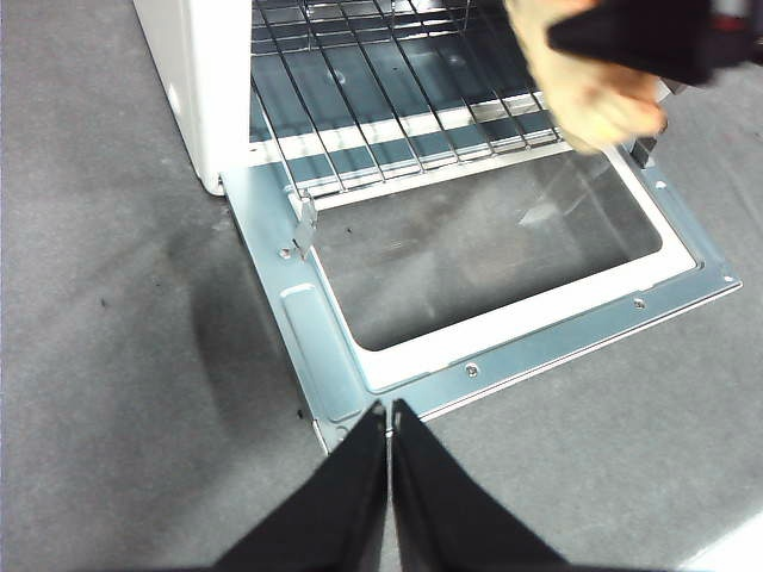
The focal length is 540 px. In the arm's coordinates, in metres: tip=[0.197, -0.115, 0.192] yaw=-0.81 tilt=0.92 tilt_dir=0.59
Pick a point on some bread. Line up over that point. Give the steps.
Bread: pixel (596, 89)
Where the gripper would land: (318, 522)
Gap right in the image ~ 0.112 m
Gap up in the image ~ 0.185 m
Image right, in the arm's axes = (cos(yaw), sin(yaw)) = (cos(-0.81), sin(-0.81)) = (0.689, -0.724)
Image up, in the arm's axes = (-sin(yaw), cos(yaw)) = (0.724, 0.689)
Move = gap right * image right + gap up * image up = 0.112 * (0.689, -0.724) + 0.185 * (0.724, 0.689) = (0.211, 0.046) m
New position = tip + move = (0.197, -0.115) + (0.211, 0.046) = (0.408, -0.069) m
Length of the move = sqrt(0.211**2 + 0.046**2) = 0.216 m
Lined up before the move (within 0.02 m)? 0.216 >= 0.02, so no
